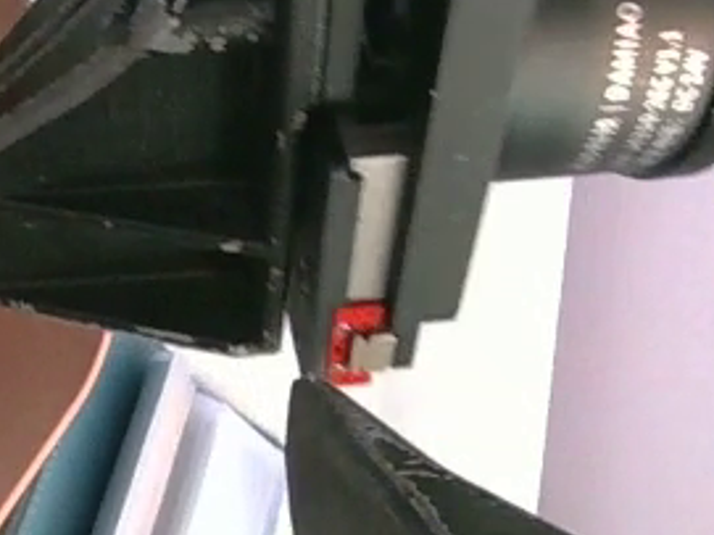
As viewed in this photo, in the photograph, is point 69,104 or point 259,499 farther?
point 259,499

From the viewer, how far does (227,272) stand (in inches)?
7.69

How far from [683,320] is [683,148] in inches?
25.55

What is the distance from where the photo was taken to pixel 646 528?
80.9 cm

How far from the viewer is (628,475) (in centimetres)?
81.5

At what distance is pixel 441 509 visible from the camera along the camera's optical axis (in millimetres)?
102

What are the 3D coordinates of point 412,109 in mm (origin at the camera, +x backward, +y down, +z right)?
(-161, -22, 7)

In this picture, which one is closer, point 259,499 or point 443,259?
point 443,259

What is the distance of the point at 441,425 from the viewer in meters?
0.582

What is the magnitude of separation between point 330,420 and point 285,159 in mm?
51

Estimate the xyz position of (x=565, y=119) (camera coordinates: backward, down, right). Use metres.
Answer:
(-0.169, -0.021, 0.028)

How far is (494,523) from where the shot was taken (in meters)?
0.101

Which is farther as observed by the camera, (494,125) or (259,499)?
(259,499)

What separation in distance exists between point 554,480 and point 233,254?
2.216 feet

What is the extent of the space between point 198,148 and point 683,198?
67.3 cm

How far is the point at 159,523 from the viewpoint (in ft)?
1.077

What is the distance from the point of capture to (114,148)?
0.580 ft

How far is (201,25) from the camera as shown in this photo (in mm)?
154

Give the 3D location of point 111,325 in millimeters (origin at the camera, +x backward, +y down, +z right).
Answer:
(-196, 10, -43)

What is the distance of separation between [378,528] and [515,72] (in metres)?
0.067

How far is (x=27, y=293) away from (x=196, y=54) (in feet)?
0.190
